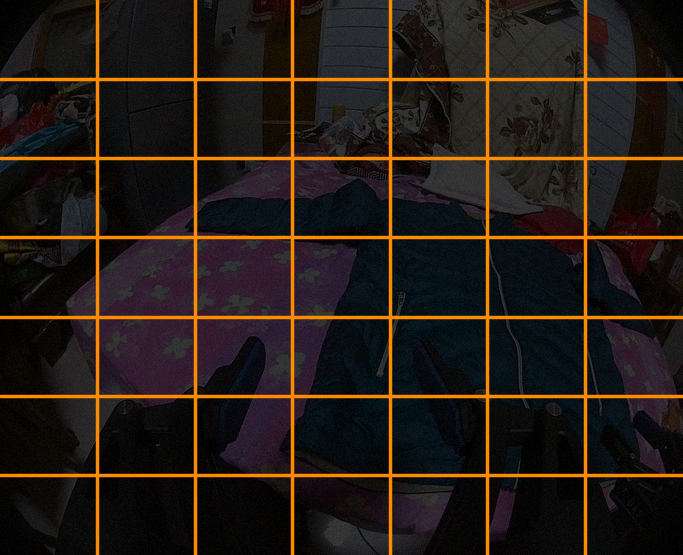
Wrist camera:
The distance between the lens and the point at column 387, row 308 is 347 millimetres.
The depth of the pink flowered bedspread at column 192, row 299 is 362 millimetres.
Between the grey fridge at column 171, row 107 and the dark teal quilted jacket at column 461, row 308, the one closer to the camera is the dark teal quilted jacket.
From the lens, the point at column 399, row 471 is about 184 millimetres away.
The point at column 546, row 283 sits 412 millimetres from the camera.
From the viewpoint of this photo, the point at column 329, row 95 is 1126 millimetres away.
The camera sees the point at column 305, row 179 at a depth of 771 millimetres.
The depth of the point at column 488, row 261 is 467 millimetres.
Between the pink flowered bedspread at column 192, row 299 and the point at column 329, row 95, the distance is 1262 millimetres.
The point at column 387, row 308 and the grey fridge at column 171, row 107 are 1274 millimetres apart.
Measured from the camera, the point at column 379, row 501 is 176 millimetres away.
